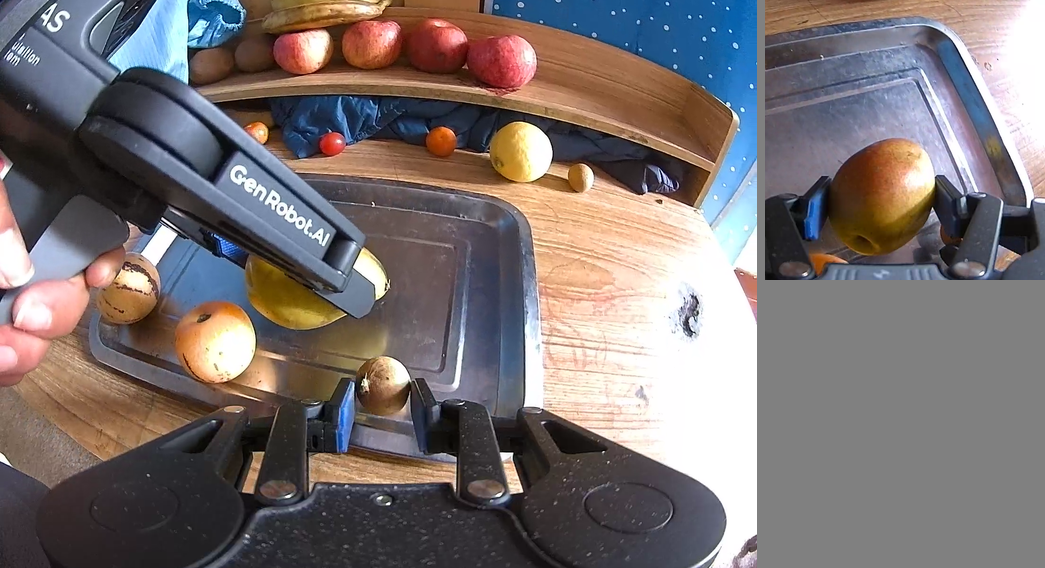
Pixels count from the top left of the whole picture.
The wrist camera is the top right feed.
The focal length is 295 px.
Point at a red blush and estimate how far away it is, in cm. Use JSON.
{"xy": [883, 195], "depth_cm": 11.2}
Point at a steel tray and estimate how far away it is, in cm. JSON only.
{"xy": [975, 105], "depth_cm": 24.2}
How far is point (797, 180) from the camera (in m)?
0.183
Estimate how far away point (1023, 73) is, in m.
0.296
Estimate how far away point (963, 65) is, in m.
0.250
